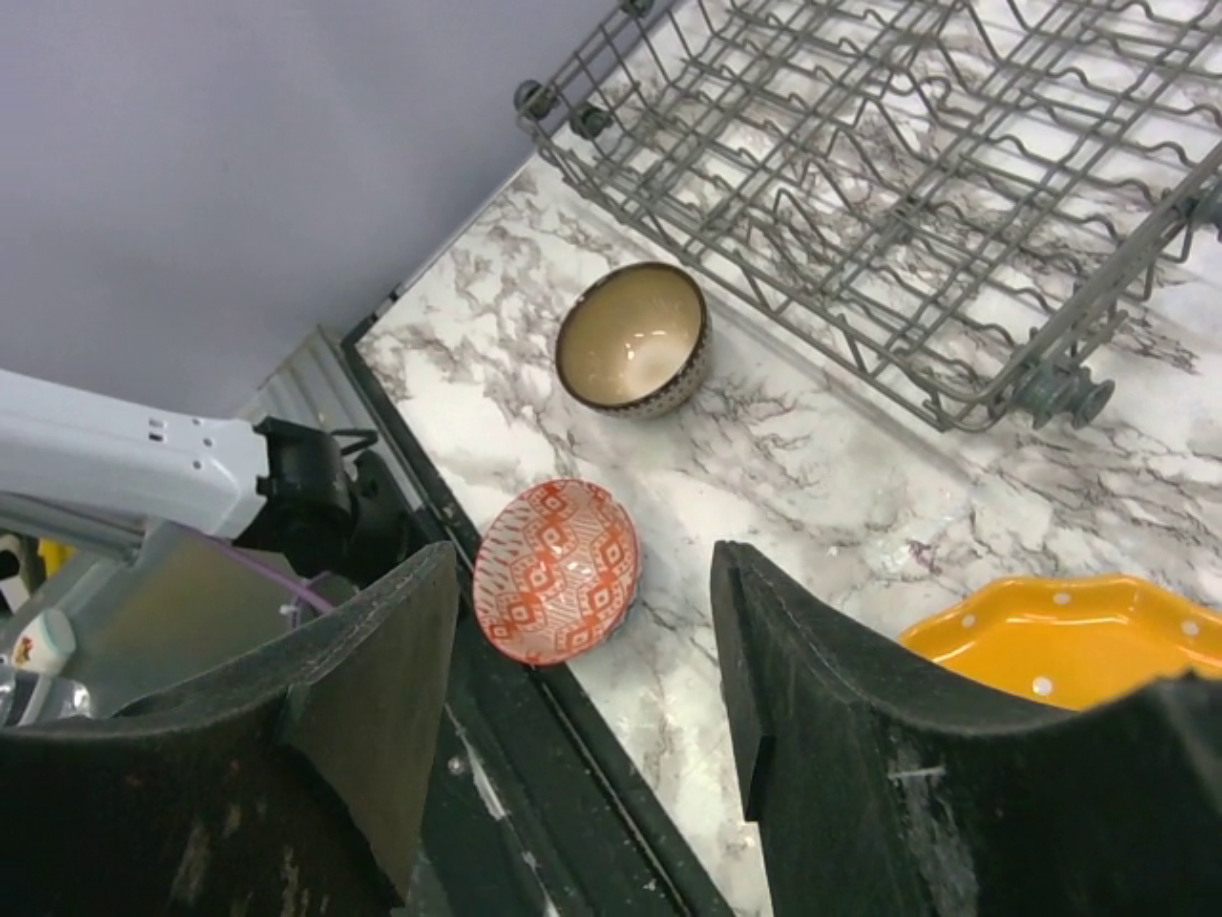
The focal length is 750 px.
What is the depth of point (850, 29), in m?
0.592
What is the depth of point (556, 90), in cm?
61.9
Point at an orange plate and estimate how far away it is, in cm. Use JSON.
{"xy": [558, 564], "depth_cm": 51.5}
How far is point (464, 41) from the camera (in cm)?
66.4
